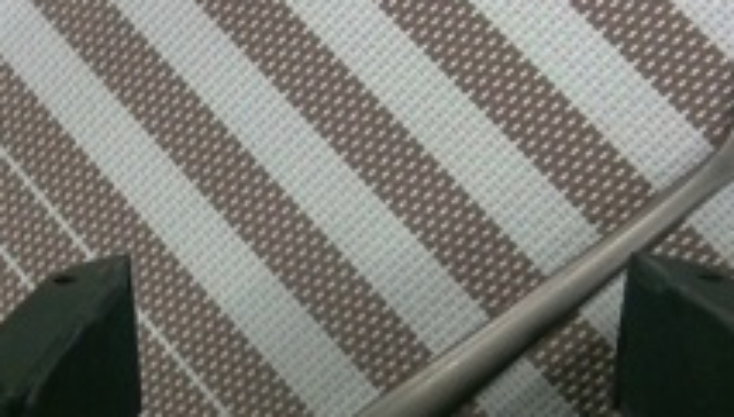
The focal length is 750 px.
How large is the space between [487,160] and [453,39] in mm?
22

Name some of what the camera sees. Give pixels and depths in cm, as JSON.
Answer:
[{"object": "fork", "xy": [556, 304], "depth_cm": 12.8}, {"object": "striped placemat", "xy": [111, 94], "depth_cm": 14.0}]

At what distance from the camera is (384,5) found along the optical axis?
136mm

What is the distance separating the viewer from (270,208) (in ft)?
0.442

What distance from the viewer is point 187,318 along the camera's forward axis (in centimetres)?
13.5

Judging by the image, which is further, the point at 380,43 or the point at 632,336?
the point at 380,43

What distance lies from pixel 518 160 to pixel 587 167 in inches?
0.45

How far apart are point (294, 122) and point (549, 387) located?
0.064 m

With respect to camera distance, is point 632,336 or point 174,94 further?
point 174,94

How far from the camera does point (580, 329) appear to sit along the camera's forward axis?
0.419ft

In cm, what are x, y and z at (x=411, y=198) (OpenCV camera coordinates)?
(0.8, -0.2, 13.2)

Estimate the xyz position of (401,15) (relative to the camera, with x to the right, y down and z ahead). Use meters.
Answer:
(0.006, -0.034, 0.135)

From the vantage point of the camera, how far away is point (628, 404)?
0.095m

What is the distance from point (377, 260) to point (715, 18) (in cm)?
6.9

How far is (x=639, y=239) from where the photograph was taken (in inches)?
5.00

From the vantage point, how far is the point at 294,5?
13.7cm

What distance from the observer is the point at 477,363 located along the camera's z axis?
0.128 meters
